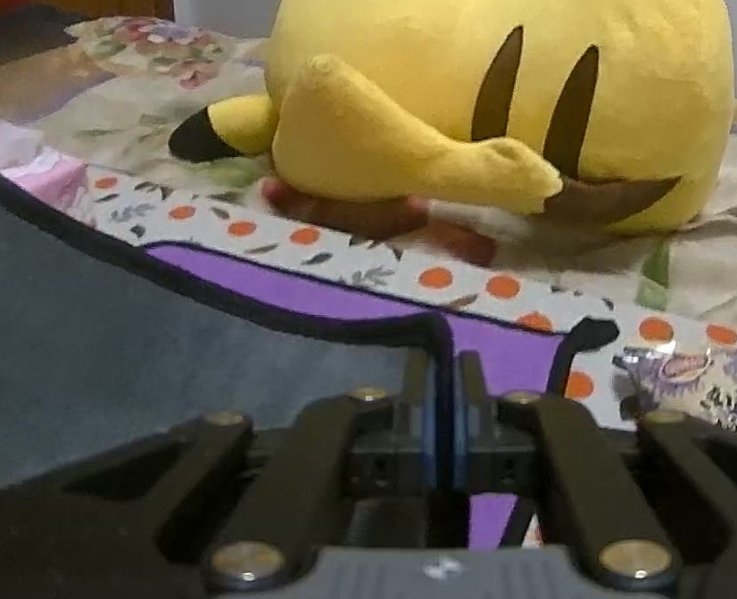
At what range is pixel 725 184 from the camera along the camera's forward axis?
520 mm

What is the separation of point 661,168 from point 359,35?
0.235 meters

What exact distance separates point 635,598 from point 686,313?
0.396 m

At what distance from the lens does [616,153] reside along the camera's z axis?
1.340 feet

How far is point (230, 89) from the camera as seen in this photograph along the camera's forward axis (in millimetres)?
769

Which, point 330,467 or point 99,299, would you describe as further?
point 99,299

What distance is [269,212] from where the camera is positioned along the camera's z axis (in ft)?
1.696

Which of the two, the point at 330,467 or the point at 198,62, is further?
the point at 198,62

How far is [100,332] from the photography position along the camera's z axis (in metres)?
0.196

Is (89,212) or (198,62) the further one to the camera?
(198,62)

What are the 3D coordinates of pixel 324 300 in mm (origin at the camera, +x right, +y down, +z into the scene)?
(-26, 1, 387)

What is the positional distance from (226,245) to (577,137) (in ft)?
0.816

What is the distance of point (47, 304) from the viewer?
209 mm

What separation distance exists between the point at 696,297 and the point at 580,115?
5.84 inches

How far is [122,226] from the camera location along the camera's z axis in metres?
0.469

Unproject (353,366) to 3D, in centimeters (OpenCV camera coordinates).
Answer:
(-0.4, 1.7, 16.9)

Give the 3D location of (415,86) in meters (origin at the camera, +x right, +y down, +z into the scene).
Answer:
(0.032, -0.151, 0.453)

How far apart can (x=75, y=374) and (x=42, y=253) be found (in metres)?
0.045

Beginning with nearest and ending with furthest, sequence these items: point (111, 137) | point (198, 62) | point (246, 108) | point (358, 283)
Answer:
point (358, 283) < point (246, 108) < point (111, 137) < point (198, 62)

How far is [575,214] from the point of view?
43.0 cm

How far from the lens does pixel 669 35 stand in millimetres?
370

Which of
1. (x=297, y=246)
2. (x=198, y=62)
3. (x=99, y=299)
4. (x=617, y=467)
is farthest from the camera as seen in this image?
(x=198, y=62)

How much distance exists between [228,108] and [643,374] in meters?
0.465
